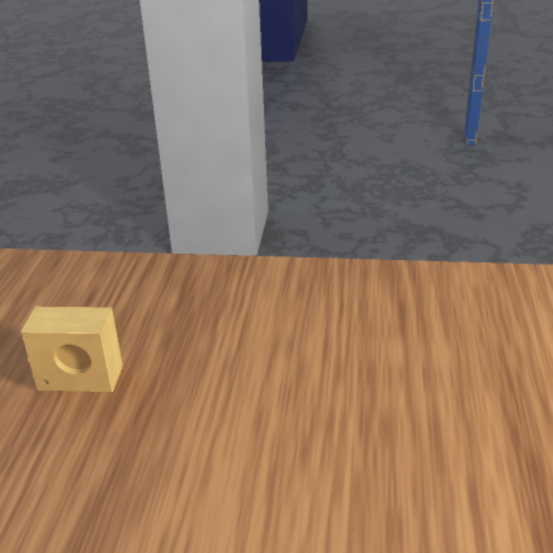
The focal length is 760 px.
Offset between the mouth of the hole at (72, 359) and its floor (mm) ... 6
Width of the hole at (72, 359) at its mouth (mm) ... 29
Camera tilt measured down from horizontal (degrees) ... 32
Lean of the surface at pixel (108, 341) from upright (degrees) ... 1
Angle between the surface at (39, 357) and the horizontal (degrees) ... 90
